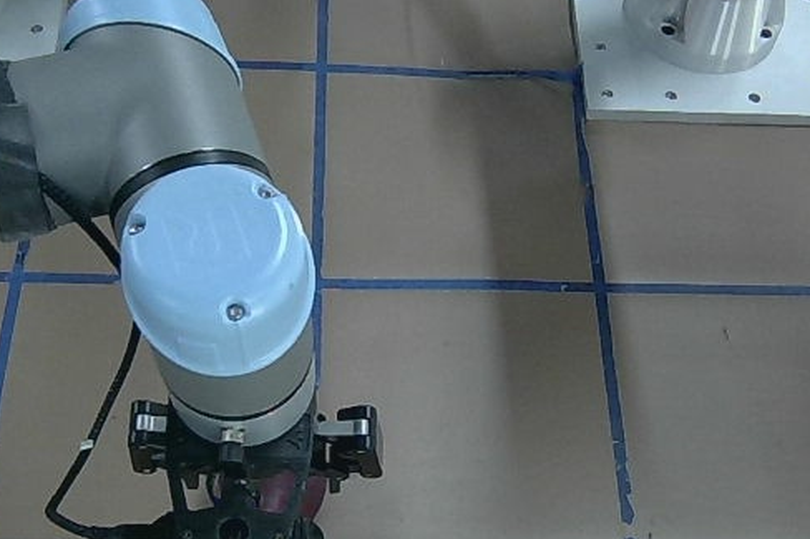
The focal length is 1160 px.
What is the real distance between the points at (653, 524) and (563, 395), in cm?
12.9
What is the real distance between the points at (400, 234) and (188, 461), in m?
0.46
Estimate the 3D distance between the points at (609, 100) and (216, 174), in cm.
69.1
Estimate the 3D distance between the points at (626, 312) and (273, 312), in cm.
56.7
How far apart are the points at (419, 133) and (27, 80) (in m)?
0.59
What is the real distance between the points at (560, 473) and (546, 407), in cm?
5.6
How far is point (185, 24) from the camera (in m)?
0.53
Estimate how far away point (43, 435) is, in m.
0.90
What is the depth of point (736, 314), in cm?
97.7
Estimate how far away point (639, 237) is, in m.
1.01
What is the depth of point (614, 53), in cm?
110.0
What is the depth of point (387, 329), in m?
0.95
